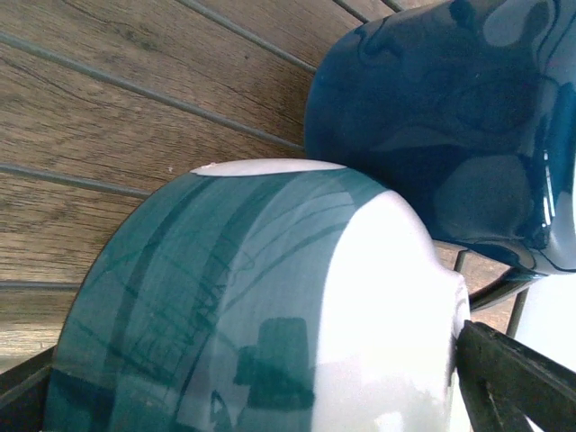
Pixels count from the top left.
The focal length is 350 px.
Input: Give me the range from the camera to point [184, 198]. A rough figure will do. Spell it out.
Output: seven centimetres
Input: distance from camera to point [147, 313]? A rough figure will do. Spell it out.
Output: six centimetres
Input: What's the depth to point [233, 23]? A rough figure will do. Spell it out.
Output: thirteen centimetres
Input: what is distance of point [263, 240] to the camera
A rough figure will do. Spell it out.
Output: seven centimetres
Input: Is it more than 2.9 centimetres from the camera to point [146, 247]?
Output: yes
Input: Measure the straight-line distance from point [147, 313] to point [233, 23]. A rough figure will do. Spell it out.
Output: eleven centimetres
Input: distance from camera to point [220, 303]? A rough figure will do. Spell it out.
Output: six centimetres
